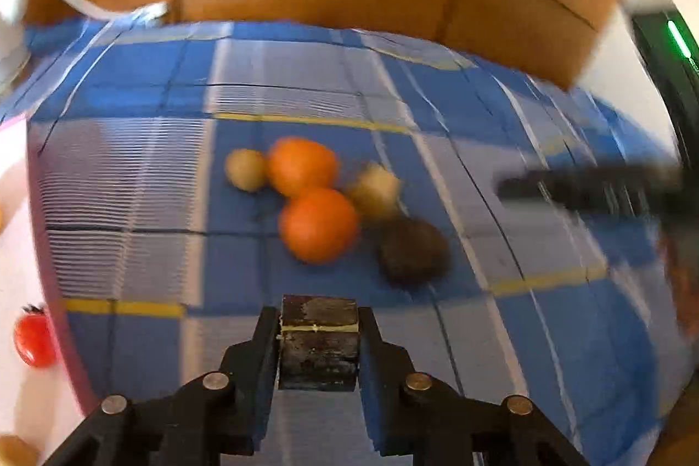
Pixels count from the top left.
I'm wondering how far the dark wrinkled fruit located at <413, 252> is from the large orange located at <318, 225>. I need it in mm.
Roughly 56 millimeters.
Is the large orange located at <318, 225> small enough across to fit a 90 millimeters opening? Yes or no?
yes
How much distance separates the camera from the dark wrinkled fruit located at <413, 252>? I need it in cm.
The camera is 17.9 centimeters from the dark wrinkled fruit located at <413, 252>.
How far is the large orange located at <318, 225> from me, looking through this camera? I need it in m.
Close to 0.165 meters.
